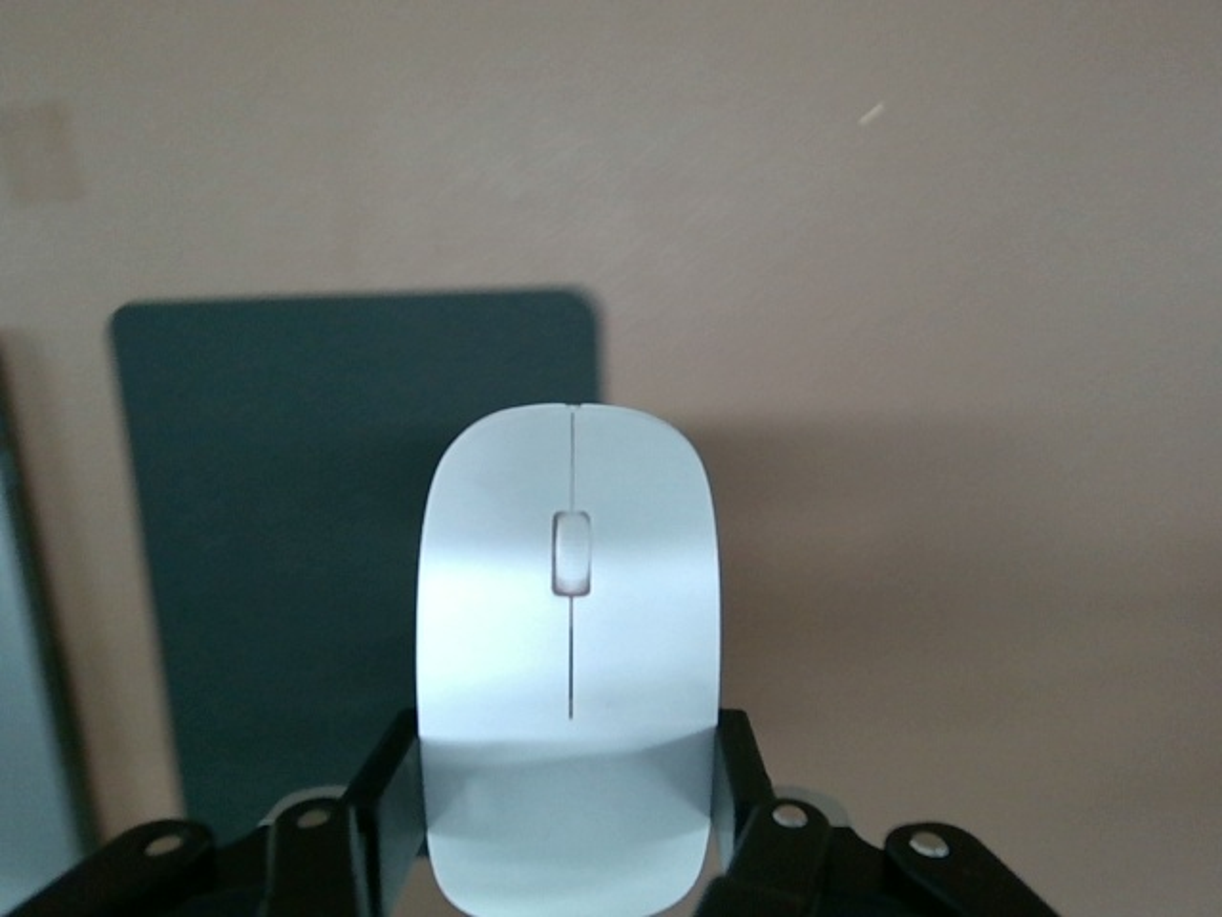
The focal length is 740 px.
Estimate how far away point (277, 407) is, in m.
0.252
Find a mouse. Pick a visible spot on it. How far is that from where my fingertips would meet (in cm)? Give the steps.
Where the fingertips would meet: at (570, 746), depth ≈ 16.4 cm
Mouse: at (569, 593), depth ≈ 13.1 cm
Forward = object depth - fingertip depth = 13.1 - 16.4 = -3.3 cm
Right of the fingertips ≈ 0.2 cm
Down from the fingertips ≈ -4.0 cm
Total distance = sqrt(forward^2 + right^2 + down^2) = sqrt((-3.3)^2 + 0.2^2 + (-4.0)^2) = 5.2 cm
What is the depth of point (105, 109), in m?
0.233
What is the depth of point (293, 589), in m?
0.264
